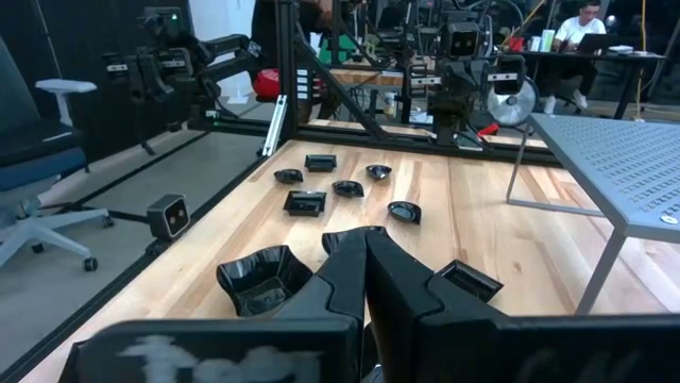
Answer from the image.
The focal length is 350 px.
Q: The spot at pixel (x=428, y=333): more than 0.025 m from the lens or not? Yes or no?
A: yes
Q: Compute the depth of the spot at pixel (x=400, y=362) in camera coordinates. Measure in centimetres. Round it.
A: About 7 cm.
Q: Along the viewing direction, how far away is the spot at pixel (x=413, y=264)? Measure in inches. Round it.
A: About 3 in.
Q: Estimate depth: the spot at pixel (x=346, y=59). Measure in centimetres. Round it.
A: 223 cm or so.
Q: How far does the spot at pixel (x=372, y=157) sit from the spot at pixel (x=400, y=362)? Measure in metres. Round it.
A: Around 0.69 m, point to point.
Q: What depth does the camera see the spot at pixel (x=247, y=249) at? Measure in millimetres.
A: Approximately 456 mm.
